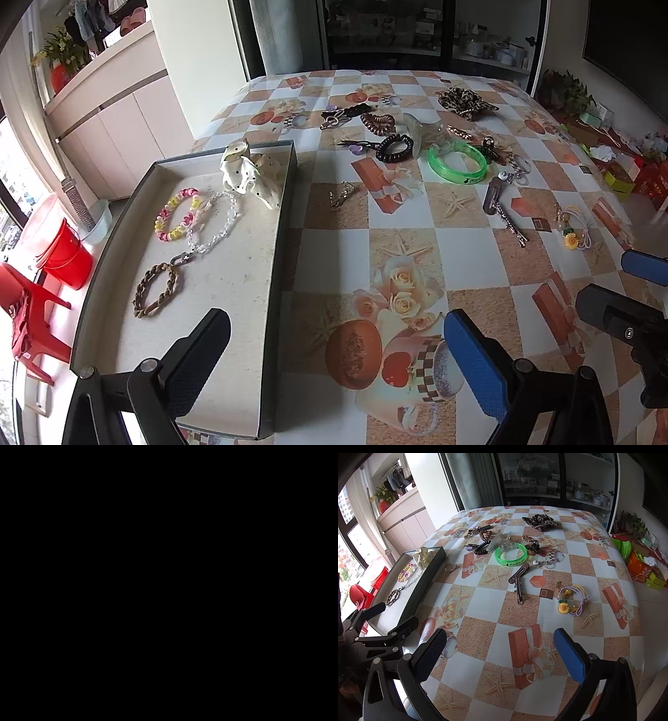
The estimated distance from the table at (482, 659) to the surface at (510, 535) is thirty-three centimetres.
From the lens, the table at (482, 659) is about eighteen centimetres away.
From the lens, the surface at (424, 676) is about six centimetres away.
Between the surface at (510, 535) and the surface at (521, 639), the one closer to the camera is the surface at (521, 639).
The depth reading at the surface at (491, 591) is twenty-five centimetres.
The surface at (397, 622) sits twenty-three centimetres from the camera.
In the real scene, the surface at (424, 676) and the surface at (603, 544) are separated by forty-five centimetres, point to point.
